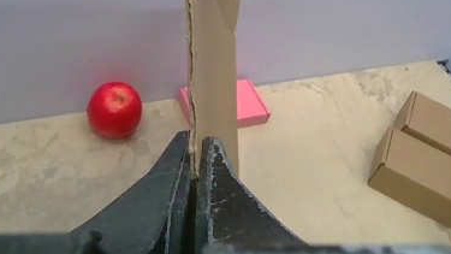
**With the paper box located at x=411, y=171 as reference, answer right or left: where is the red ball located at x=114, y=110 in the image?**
left

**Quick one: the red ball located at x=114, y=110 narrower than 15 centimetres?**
yes

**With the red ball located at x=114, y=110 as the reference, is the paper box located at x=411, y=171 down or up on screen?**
down

